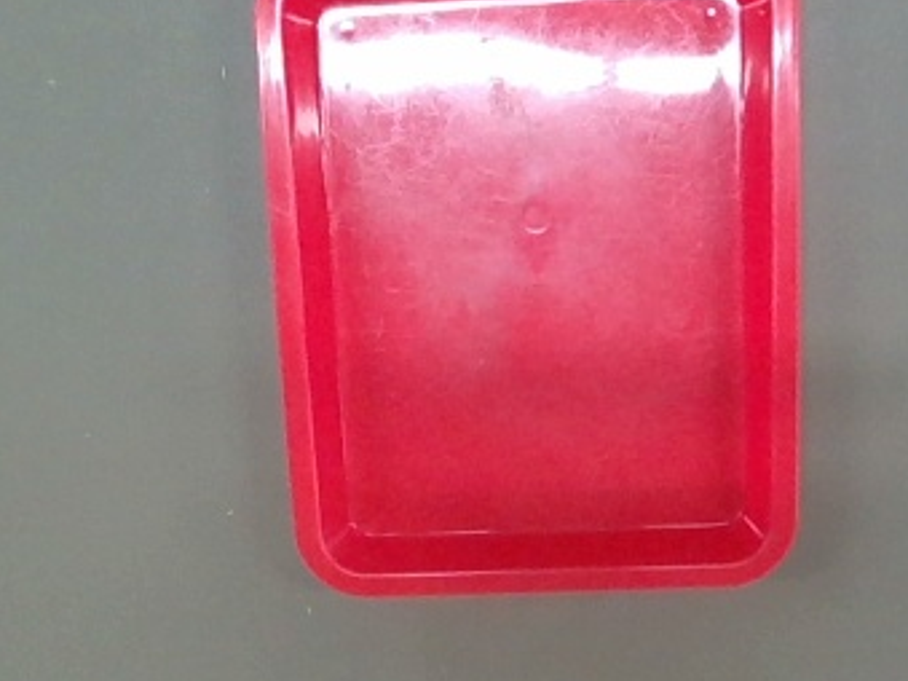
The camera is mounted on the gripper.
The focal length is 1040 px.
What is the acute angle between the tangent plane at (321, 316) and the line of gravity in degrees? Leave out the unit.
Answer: 22
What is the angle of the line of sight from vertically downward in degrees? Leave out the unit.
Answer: 11
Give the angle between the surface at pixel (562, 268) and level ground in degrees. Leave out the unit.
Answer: 0
